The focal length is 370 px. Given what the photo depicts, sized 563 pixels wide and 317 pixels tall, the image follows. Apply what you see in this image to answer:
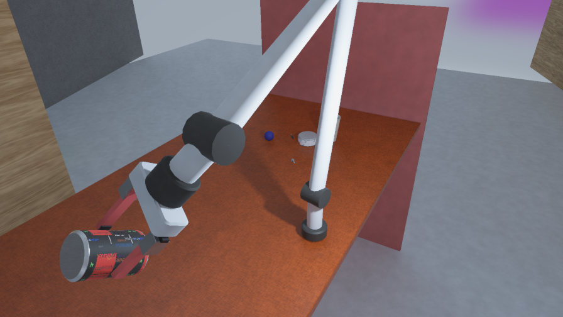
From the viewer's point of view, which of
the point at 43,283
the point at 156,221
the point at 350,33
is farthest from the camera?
the point at 43,283

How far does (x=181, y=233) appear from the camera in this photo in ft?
3.645

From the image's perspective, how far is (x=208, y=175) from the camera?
1384mm

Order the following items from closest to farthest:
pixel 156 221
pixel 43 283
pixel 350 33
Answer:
pixel 156 221 → pixel 350 33 → pixel 43 283

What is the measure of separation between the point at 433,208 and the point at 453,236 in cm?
28.6

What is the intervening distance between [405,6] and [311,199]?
111.3 cm

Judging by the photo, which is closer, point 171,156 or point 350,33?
point 171,156

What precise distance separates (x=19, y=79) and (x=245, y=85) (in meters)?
1.892

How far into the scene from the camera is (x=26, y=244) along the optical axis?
1080 mm

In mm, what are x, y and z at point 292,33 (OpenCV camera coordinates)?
(18, -208, 619)

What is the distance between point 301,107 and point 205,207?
0.908 m

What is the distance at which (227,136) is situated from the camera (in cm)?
47.7

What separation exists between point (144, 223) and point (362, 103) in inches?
49.96

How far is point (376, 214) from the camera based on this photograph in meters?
2.234

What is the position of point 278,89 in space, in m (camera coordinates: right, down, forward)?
(-0.020, -0.404, 2.186)

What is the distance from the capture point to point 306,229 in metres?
1.068

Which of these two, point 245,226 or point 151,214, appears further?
point 245,226

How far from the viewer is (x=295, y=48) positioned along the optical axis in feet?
2.005

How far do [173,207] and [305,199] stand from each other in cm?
55.3

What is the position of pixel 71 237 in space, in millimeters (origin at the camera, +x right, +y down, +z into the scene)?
(-311, 117, 553)

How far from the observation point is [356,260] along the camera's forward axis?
2.205m

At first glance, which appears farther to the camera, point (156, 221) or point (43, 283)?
point (43, 283)

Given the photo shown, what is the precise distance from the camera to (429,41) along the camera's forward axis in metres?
1.663
